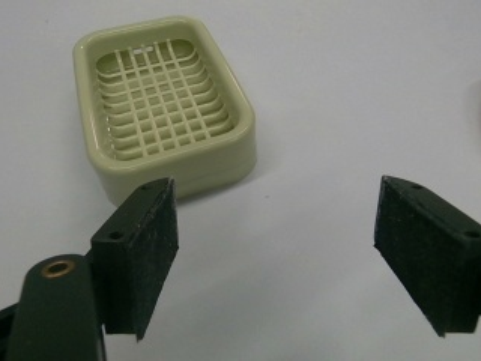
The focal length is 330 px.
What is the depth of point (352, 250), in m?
0.159
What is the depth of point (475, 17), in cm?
27.6
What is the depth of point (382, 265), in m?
0.154
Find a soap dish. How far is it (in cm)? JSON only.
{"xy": [161, 106], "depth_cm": 19.0}
